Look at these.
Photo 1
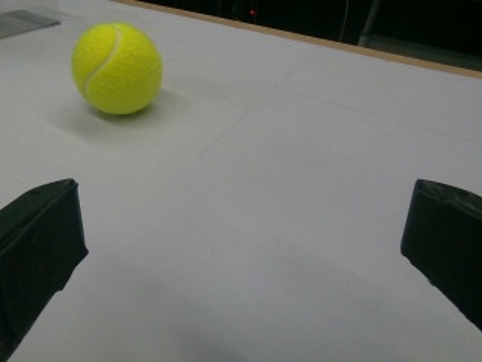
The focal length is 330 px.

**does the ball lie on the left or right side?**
left

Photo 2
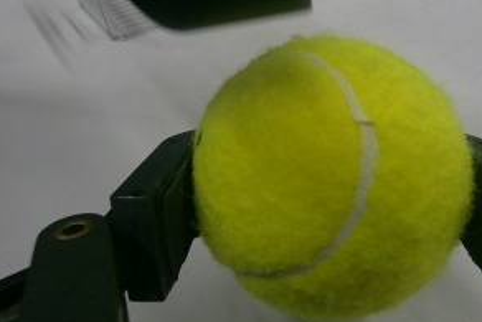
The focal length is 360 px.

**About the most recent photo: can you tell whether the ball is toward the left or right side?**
right

